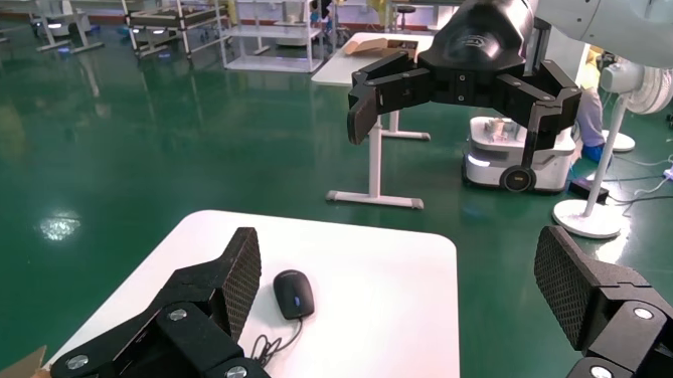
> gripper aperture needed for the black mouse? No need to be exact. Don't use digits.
Two inches
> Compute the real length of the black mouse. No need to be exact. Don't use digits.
Three inches
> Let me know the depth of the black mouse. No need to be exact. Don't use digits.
Twenty-eight inches
